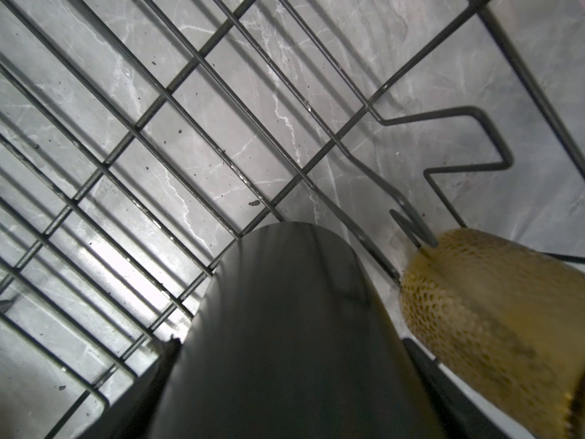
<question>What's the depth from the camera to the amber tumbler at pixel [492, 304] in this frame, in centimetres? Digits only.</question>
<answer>10.3</answer>
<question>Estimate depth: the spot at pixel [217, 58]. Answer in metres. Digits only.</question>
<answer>0.144</answer>
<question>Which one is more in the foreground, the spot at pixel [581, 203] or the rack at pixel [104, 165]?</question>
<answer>rack at pixel [104, 165]</answer>
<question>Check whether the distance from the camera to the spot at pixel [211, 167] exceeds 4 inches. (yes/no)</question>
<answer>yes</answer>
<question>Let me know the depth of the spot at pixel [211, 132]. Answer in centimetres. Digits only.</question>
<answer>15.1</answer>
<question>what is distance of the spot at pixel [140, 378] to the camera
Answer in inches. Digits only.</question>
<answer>2.9</answer>
